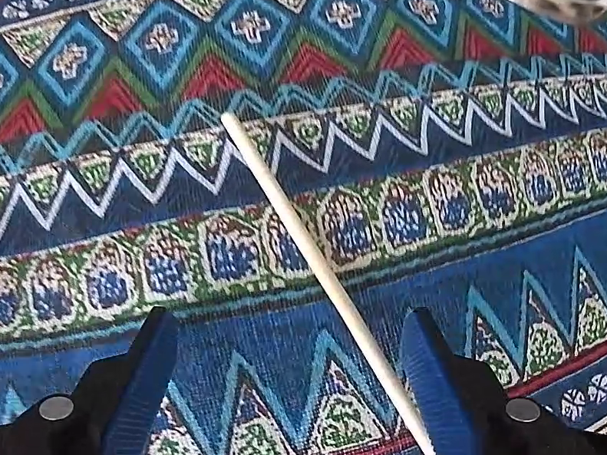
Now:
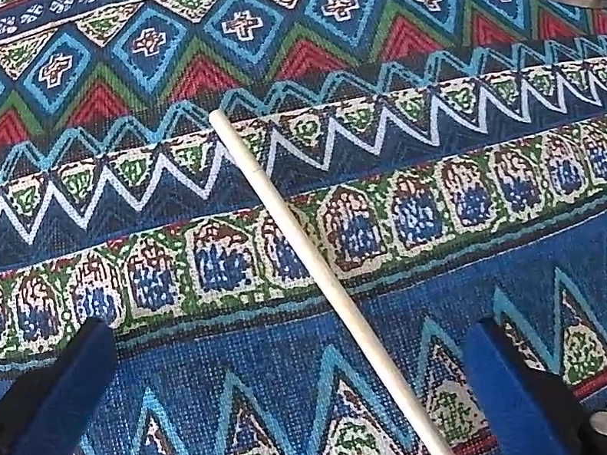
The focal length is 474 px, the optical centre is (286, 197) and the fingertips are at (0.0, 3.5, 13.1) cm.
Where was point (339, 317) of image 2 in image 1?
[333, 305]
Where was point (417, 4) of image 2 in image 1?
[415, 15]
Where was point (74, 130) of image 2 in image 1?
[91, 124]
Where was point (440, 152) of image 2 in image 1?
[428, 160]
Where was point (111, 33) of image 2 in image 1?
[124, 26]
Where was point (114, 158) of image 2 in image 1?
[130, 152]
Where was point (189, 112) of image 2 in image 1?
[201, 110]
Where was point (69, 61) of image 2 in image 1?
[84, 53]
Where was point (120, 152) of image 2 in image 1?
[136, 146]
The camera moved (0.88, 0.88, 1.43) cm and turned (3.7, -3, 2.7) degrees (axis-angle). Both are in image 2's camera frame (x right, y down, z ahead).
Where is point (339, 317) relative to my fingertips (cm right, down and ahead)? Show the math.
In image 1: (333, 305)
Lens distortion: small
Without the rotation = (333, 305) rotated by (-3.7, 3, -2.7) degrees = (365, 336)
Shift in x = 365 - 339 = 26 px
Pixels from centre = 365 - 286 = 79 px
Depth = (focal length × move right - pixels from centre × move ahead) / shift = (474 × 0.88 - 79 × 1.43) / 26 = (417.12 - 112.97) / 26 = 304.15 / 26 = 11.7 cm
Right of the camera = (x - centre x) × depth / focal length = (339 - 286) × 11.7 / 474 = 1.3 cm
Down from the camera = (y - centre y) × depth / focal length = (317 - 197) × 11.7 / 474 = 3.0 cm
Offset = (right, down, depth) - fingertips = (1.3, 3.0, 11.7) - (0.0, 3.5, 13.1) = (1.3, -0.5, -1.4) cm
Between the fingers? yes
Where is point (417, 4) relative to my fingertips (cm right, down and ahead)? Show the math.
In image 1: (415, 15)
Lens distortion: significant, but it mostly cancels in the depth
Without the rotation = (415, 15) rotated by (-3.7, 3, -2.7) degrees = (431, 41)
Shift in y = 41 - 4 = 37 px
Pixels from centre = 41 - 197 = -156 px
Depth = (focal length × move down - pixels from centre × move ahead) / shift = (474 × 0.88 - (-156) × 1.43) / 37 = (417.12 - (-223.08)) / 37 = 640.2 / 37 = 17.3 cm
Right of the camera ≈ 5.2 cm
Down from the camera ≈ -7.7 cm
Offset = (right, down, depth) - fingertips = (5.2, -7.7, 17.3) - (0.0, 3.5, 13.1) = (5.2, -11.2, 4.2) cm
Between the fingers? no
